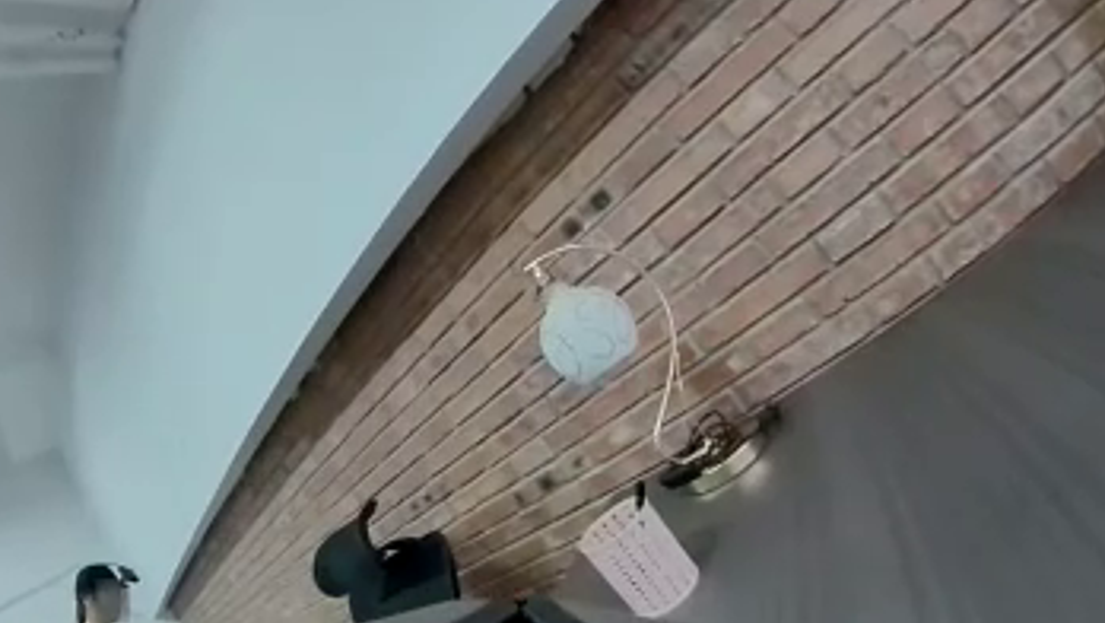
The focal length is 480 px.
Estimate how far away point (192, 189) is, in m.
1.085
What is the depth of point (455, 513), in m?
1.149
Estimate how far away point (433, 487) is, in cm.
115.8
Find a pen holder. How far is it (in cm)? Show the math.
Position in the image: (639, 561)
Endpoints: (609, 587), (672, 533)
Span in pixels = sqrt((672 - 609)**2 + (587 - 533)**2) = 83 px
True span ~ 8.5 cm
Distance = focal length * true span / span in pixels = 480 * 8.5 / 83 = 49.2 cm
